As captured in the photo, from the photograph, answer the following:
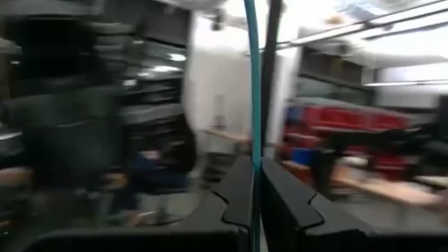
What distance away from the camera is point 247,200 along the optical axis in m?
0.072

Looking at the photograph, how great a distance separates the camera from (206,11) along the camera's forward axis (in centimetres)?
472.1

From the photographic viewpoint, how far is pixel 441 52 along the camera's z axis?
4140mm

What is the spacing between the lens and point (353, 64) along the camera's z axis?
4983 millimetres

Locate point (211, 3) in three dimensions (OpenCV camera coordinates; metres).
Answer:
(-0.195, -1.873, 4.337)

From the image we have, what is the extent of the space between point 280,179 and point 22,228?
262.8 centimetres

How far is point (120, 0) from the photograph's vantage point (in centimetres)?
450.1

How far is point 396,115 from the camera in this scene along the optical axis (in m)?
4.628

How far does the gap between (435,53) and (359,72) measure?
3.649 ft

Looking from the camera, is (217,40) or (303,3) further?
(217,40)

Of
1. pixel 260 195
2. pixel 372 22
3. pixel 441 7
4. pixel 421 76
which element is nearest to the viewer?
pixel 260 195

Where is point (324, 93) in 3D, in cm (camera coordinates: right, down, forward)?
(179.1, -57.6, 505.7)

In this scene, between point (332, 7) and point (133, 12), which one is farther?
point (133, 12)

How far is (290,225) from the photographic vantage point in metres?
0.067

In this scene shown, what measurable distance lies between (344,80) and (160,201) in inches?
153.37

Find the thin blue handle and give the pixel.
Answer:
(256, 118)

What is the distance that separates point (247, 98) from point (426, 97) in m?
2.898

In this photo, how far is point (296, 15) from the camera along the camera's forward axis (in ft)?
12.599
